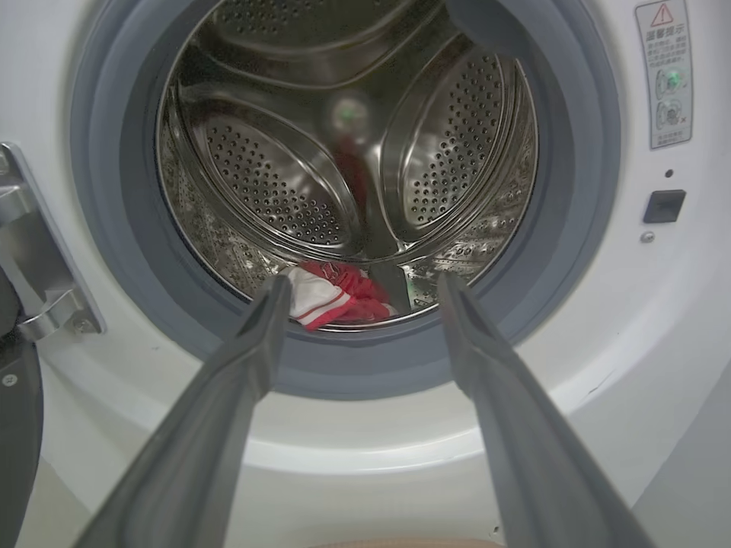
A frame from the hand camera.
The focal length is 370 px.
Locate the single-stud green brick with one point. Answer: I can't tell, because I don't see any single-stud green brick.
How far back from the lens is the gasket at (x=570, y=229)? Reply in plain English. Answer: It's about 242 mm away.
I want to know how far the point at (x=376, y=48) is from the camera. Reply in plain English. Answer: I'd estimate 510 mm.
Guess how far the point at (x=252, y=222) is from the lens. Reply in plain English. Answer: Somewhere near 656 mm.
